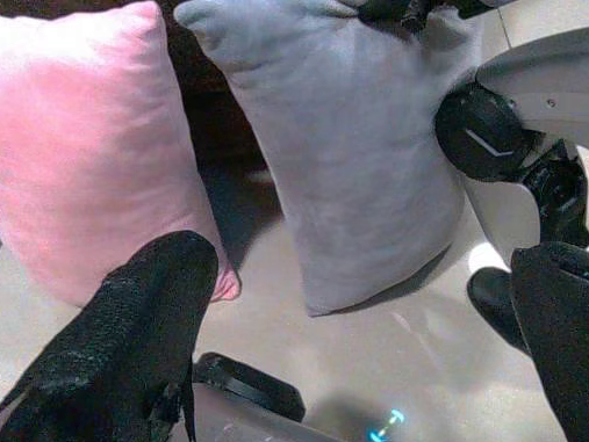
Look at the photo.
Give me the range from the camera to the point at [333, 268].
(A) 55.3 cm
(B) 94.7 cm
(A)
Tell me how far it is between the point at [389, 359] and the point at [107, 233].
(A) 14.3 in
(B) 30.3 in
(A)
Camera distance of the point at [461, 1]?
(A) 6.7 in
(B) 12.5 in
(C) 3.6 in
(B)
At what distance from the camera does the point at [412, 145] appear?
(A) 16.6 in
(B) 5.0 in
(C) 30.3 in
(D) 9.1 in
(A)
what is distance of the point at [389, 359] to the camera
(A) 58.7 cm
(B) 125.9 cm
(A)
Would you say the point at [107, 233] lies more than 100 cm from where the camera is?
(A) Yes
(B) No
(B)
